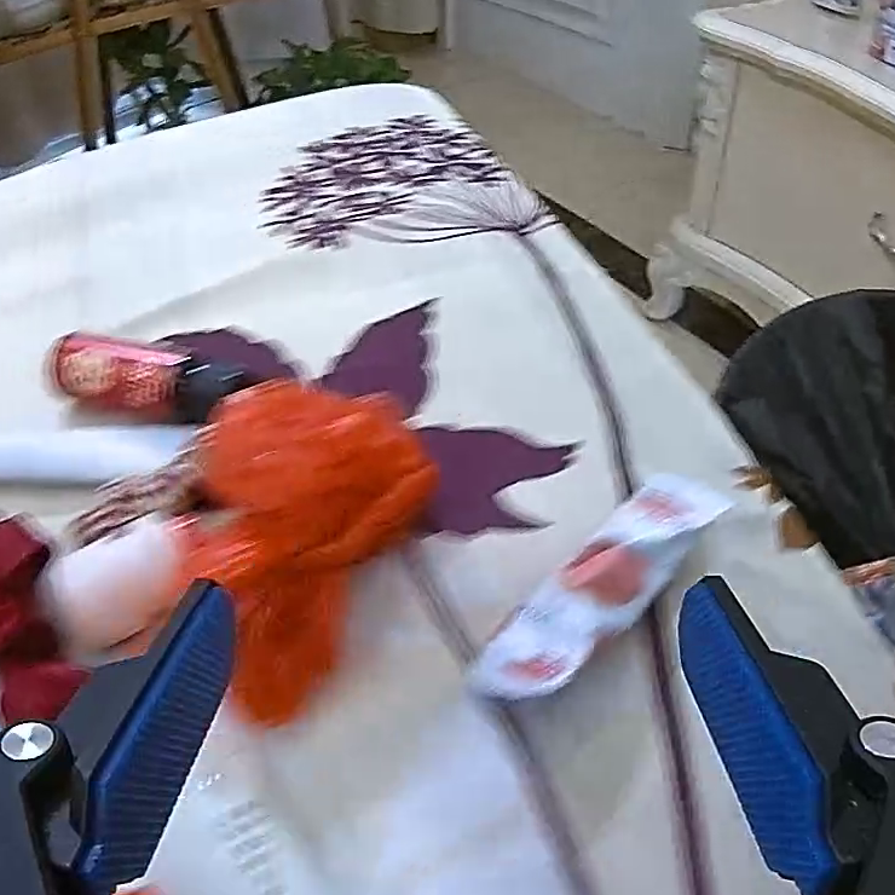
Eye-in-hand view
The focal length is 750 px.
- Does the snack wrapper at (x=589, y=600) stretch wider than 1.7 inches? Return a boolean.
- False
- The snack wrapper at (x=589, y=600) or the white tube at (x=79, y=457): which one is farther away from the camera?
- The white tube, it's more distant.
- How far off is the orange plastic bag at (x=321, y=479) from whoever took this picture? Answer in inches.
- The camera is 6.6 inches from the orange plastic bag at (x=321, y=479).
